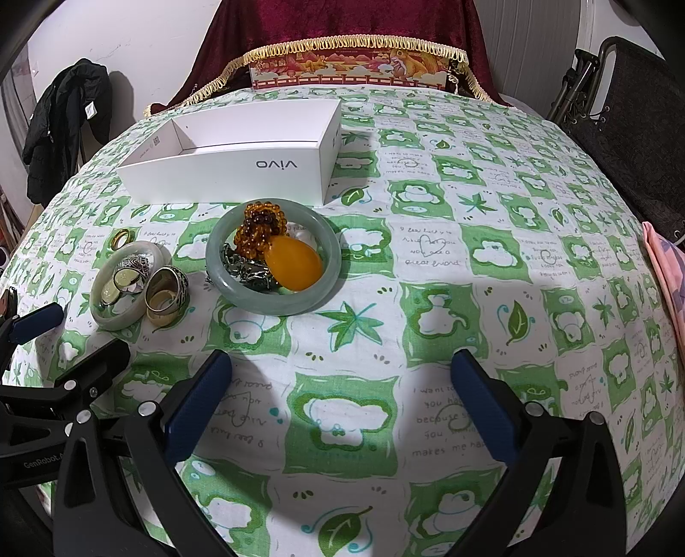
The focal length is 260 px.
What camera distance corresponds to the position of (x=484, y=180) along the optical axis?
195mm

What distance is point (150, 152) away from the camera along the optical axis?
187 millimetres

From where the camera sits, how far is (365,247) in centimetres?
15.0

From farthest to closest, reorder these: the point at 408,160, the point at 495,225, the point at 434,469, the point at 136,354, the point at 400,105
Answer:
the point at 400,105, the point at 408,160, the point at 495,225, the point at 136,354, the point at 434,469

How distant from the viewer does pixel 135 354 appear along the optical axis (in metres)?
0.109

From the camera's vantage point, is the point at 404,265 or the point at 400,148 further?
the point at 400,148

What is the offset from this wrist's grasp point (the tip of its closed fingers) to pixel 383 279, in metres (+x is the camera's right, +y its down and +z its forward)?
(0.022, -0.037, 0.008)

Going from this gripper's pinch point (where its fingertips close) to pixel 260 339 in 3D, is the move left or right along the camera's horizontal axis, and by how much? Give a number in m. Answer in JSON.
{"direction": "left", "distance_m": 0.038}

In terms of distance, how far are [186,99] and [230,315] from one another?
0.598m

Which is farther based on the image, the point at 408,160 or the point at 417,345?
the point at 408,160

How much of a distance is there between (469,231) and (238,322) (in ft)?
0.491

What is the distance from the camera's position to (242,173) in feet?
0.511

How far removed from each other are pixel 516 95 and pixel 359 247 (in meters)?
0.818

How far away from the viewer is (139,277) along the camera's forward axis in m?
0.137

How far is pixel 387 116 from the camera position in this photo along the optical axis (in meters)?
0.272

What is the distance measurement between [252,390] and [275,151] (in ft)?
0.425

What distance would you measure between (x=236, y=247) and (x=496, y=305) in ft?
0.473

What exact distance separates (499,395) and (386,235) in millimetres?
110

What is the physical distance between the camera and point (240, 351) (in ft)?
0.373

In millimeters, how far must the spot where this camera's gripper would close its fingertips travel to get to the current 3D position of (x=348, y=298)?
28

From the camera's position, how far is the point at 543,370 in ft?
0.333

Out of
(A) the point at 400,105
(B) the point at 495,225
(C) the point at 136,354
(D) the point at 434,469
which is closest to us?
(D) the point at 434,469

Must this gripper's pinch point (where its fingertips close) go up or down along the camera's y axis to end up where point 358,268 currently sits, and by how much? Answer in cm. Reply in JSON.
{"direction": "up", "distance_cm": 4.3}

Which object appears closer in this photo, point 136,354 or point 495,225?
point 136,354

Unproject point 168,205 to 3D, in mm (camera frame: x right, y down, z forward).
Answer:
(-145, -63, 183)

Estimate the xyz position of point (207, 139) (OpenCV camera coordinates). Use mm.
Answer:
(-140, -151, 225)

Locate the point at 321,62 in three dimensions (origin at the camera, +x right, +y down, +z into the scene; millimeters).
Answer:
(-36, -422, 379)
